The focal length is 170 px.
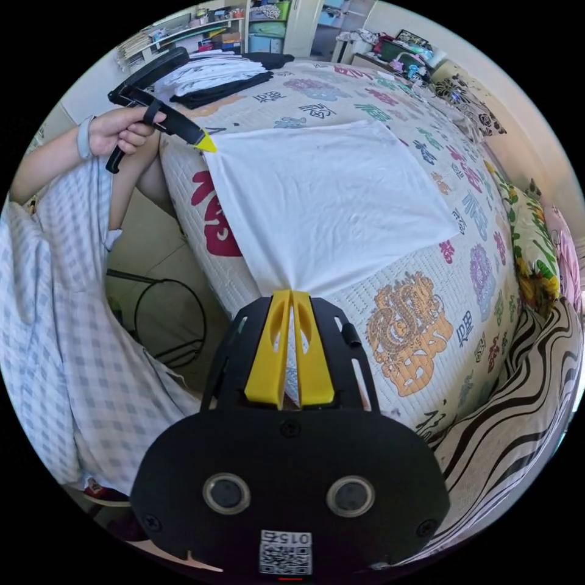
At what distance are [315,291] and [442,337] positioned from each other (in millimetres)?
226

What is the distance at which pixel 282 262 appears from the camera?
18.0 centimetres

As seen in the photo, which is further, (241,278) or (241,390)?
(241,278)

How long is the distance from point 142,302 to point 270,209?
0.744m

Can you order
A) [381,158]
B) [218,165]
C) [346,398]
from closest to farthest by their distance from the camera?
[346,398] < [218,165] < [381,158]

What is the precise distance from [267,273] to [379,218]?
0.161m

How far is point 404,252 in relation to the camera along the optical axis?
0.670ft

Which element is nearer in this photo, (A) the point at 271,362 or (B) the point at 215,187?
(A) the point at 271,362

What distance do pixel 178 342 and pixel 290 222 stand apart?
66.3 cm

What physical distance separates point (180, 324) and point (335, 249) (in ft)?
2.163

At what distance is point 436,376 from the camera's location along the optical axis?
20.1cm

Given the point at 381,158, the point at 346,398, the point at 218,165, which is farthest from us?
the point at 381,158

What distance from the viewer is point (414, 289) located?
0.202 metres

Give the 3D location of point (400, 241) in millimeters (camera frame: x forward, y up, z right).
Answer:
(199, 75, 145)

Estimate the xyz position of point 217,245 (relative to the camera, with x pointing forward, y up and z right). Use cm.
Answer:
(18.9, 6.0, -9.1)

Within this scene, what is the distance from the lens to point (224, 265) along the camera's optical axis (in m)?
0.190

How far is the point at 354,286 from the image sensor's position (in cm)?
19.2

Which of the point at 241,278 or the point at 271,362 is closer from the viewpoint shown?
the point at 271,362

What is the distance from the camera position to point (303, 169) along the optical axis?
189 millimetres

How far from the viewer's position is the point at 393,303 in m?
0.197

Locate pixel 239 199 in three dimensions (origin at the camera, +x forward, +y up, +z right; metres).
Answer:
(0.180, 0.115, -0.065)

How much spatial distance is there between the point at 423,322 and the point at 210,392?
0.862 ft

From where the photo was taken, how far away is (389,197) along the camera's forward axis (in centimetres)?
20.2
